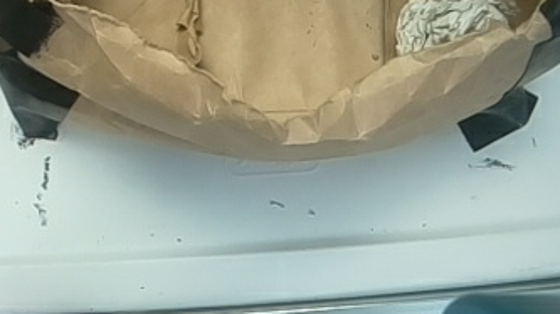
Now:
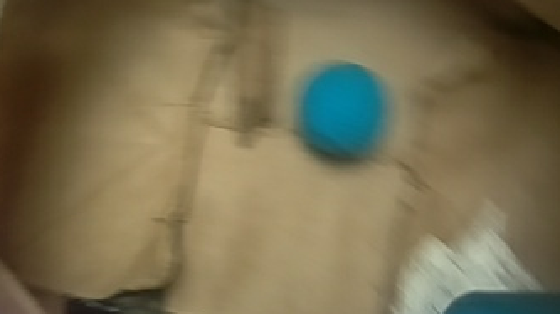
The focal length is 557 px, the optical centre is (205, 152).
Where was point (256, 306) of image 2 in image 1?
[277, 93]
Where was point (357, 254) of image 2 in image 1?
[353, 33]
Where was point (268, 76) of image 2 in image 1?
out of view
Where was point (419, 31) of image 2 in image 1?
out of view
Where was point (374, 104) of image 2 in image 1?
out of view
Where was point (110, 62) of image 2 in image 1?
out of view
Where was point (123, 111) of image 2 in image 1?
out of view
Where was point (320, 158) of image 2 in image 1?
out of view
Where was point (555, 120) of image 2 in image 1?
out of view
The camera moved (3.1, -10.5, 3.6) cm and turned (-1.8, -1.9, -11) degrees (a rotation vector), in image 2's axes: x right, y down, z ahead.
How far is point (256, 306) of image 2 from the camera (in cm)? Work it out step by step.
Same point in image 1: (277, 93)
Lens distortion: small
With the camera's turn undone = (277, 93) rotated by (1.8, 1.9, 11) degrees = (308, 92)
Parallax in y = 92 − 306 = -214 px
Pixels from centre = 92 − 152 = -60 px
Depth = (focal length × move down − pixels from centre × move ahead) / parallax = (557 × (-10.5) − (-60) × 3.6) / (-214) = (-5848.5 − (-216)) / (-214) = -5632.5 / (-214) = 26.3 cm
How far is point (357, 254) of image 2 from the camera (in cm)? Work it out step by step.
Same point in image 1: (353, 33)
Lens distortion: small
With the camera's turn undone = (353, 33) rotated by (1.8, 1.9, 11) degrees = (396, 46)
Parallax in y = 46 − 254 = -208 px
Pixels from centre = 46 − 152 = -106 px
Depth = (focal length × move down − pixels from centre × move ahead) / parallax = (557 × (-10.5) − (-106) × 3.6) / (-208) = (-5848.5 − (-381.6)) / (-208) = -5466.9 / (-208) = 26.3 cm
